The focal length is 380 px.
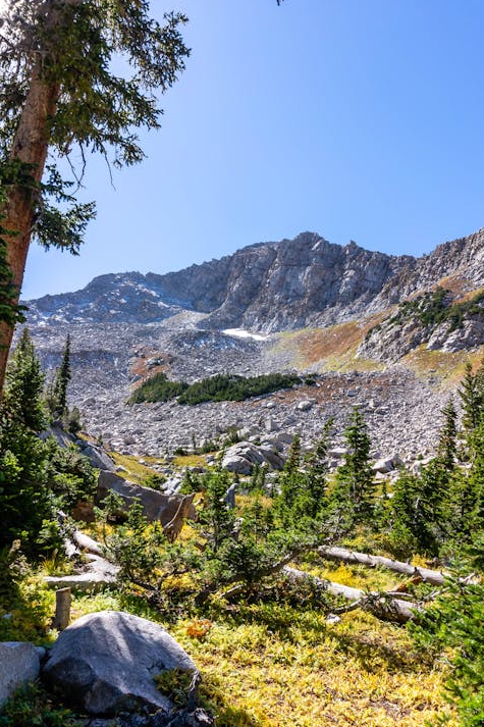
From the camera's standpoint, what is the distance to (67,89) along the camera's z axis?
886 cm

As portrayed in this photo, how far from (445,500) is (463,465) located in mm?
19541

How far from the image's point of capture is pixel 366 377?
74.1 m

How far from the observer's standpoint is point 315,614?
352 inches

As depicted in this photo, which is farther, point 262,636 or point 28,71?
point 28,71

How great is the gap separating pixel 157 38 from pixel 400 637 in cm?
1622

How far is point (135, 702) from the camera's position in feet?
15.1

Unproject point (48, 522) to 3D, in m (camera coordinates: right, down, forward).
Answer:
(-4.40, 3.63, 8.70)

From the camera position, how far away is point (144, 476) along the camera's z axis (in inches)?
1352

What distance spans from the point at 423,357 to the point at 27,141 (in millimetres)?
82874

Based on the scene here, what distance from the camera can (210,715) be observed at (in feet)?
16.6

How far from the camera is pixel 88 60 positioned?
26.7 ft

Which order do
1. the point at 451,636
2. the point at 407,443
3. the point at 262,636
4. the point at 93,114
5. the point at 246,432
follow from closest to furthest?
the point at 451,636, the point at 262,636, the point at 93,114, the point at 407,443, the point at 246,432

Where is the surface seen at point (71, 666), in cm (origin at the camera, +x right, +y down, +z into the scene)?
(-210, 374, 471)

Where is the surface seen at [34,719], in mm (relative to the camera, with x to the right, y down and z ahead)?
(-2190, 3755, 4027)

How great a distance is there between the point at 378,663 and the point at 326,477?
29.5 metres

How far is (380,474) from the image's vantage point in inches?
1404

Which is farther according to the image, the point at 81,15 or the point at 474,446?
the point at 474,446

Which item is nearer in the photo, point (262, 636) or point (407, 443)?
point (262, 636)

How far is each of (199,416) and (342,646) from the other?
199 feet

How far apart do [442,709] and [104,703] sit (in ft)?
17.3

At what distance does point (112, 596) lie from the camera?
8.21 metres

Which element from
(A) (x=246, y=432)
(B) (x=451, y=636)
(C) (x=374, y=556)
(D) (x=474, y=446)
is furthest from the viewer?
(A) (x=246, y=432)
